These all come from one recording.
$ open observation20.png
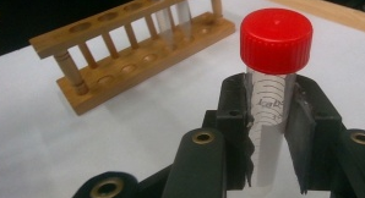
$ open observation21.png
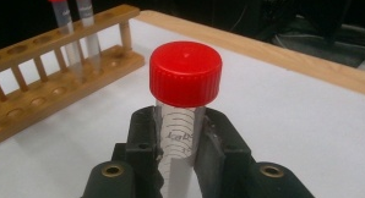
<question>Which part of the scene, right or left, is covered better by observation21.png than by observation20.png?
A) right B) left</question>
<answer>A</answer>
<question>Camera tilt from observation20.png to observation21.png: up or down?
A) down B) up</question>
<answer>B</answer>
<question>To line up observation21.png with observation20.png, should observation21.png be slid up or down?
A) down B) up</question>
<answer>B</answer>
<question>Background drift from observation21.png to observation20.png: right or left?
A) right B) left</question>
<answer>A</answer>
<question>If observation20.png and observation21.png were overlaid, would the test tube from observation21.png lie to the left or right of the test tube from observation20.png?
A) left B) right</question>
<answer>A</answer>
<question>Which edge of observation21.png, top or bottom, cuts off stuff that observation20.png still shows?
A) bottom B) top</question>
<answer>A</answer>
